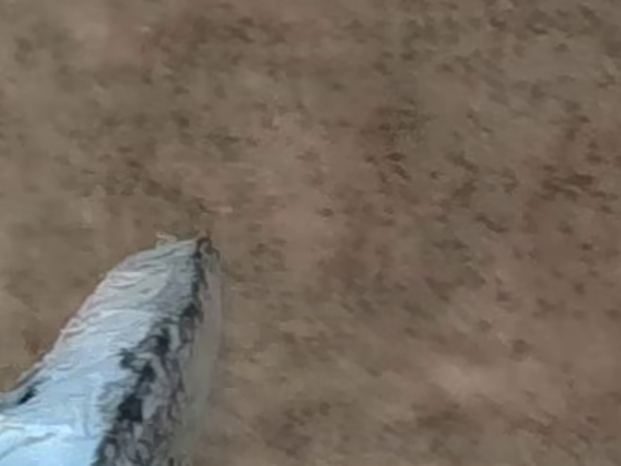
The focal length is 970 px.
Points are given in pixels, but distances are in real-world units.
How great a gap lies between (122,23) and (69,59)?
0.83 inches

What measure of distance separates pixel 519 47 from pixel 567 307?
80mm

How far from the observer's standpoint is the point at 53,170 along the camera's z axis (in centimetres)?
32.8

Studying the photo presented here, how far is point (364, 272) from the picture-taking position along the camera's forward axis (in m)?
0.308

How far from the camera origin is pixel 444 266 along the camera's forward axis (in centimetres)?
30.0

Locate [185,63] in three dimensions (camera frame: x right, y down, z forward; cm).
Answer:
(-3.5, -4.9, 30.4)

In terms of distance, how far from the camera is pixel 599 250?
11.17 inches

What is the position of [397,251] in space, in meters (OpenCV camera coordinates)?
(0.028, 0.006, 0.303)

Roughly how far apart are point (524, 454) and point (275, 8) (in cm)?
16.0

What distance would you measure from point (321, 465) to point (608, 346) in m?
0.108

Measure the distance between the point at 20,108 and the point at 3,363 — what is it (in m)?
0.090

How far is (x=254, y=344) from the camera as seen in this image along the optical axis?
327mm

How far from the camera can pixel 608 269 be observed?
0.285 m

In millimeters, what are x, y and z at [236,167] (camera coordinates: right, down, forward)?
(-21, -19, 309)

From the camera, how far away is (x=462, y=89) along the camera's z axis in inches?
11.10

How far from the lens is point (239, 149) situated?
0.307 metres

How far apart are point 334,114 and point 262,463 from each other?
0.126 meters

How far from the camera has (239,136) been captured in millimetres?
306
